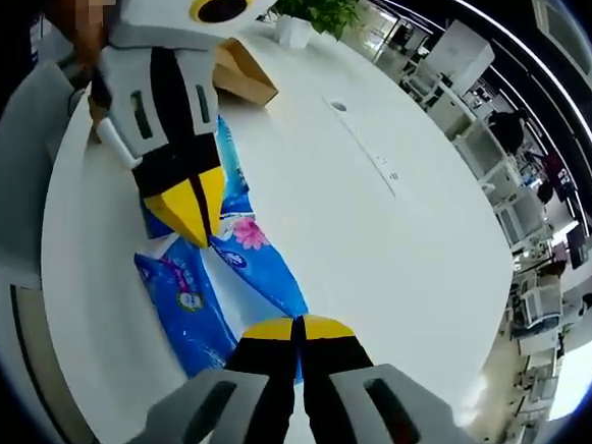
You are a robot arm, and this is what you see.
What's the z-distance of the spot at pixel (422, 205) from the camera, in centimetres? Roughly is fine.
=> about 38 centimetres
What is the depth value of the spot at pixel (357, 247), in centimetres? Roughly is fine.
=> about 28 centimetres
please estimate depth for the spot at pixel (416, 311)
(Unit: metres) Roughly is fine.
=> about 0.26 metres
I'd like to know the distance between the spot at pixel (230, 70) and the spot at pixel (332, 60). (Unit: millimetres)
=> about 628 millimetres
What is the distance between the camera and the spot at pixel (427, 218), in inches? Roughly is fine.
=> about 14 inches
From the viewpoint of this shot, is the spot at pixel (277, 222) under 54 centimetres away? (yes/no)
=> yes
